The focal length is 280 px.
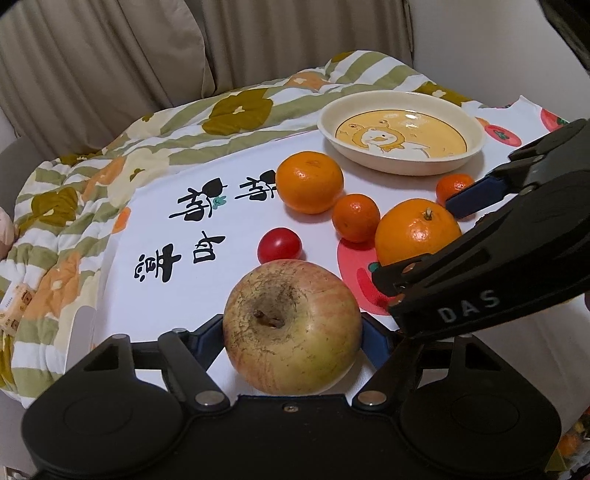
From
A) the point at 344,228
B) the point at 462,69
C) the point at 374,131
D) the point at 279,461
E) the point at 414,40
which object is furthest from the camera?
the point at 414,40

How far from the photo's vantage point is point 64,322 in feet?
1.51

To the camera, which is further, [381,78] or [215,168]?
[381,78]

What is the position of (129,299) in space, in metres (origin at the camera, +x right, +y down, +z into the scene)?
(-0.150, 0.040, 0.223)

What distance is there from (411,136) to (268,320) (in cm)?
28.8

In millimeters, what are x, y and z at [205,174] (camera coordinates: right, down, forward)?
(-109, -104, 327)

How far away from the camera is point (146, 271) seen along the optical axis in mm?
241

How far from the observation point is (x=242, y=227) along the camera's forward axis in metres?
0.25

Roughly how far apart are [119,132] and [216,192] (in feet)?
4.29

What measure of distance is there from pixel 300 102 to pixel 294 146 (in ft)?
1.78

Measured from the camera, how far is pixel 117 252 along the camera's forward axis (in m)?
0.27

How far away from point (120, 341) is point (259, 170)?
260mm

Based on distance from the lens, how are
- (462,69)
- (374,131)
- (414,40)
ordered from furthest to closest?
(414,40)
(462,69)
(374,131)

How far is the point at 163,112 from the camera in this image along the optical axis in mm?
1009

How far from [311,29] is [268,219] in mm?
1281

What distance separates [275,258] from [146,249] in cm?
15.5

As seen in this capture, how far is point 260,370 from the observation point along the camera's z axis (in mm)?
111

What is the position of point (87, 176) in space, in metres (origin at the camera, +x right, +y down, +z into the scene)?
(-0.843, -0.333, 0.879)

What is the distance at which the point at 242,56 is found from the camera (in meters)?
1.02

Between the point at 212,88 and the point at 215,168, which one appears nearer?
the point at 215,168

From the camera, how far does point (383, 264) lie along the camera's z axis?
6.71 inches

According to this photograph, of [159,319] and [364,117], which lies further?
[364,117]

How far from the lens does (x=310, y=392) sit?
0.368 feet
